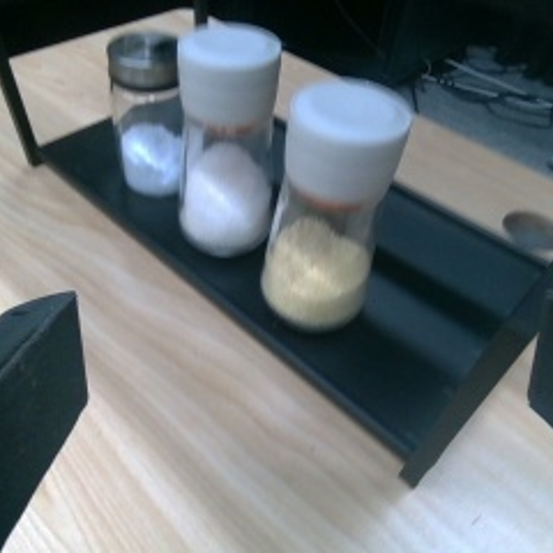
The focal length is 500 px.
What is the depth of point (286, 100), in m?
0.51
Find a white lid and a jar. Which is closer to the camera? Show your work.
White lid: pixel (229, 54), depth ≈ 25.0 cm
Jar: pixel (351, 118), depth ≈ 21.5 cm
Comparison: 21.5 < 25.0
Closer: jar
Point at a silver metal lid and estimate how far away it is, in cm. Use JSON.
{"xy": [141, 51], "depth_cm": 31.1}
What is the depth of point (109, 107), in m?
0.48
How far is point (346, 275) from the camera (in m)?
0.27
